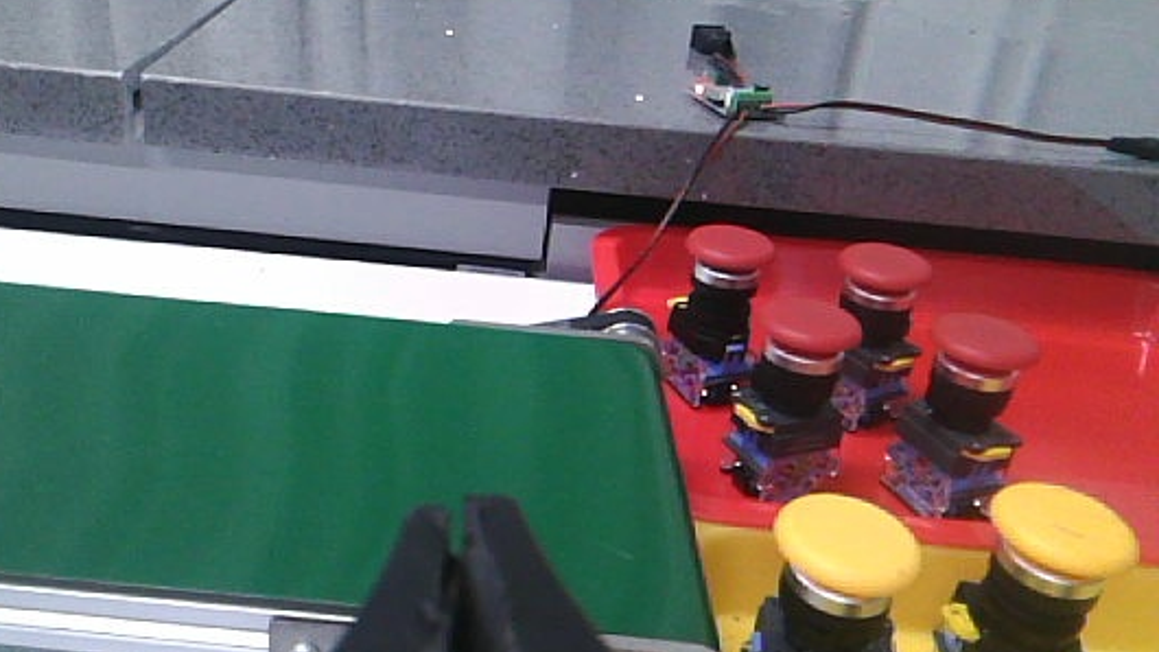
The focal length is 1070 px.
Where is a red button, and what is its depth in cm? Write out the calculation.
Pixel: (987, 344)
Edge pixels: (937, 342), (1037, 342)
Size in pixels = 1037 - 937 = 100 px
Physical size ≈ 3.5 cm
Depth = focal length × physical size / size in pixels = 1070 × 3.5 / 100 = 37.5 cm
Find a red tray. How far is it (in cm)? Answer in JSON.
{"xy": [1083, 410], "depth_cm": 50.9}
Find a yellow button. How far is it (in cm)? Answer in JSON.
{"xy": [840, 541], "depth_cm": 28.7}
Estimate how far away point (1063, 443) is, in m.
0.48
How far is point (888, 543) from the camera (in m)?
0.29
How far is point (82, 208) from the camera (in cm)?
60.7
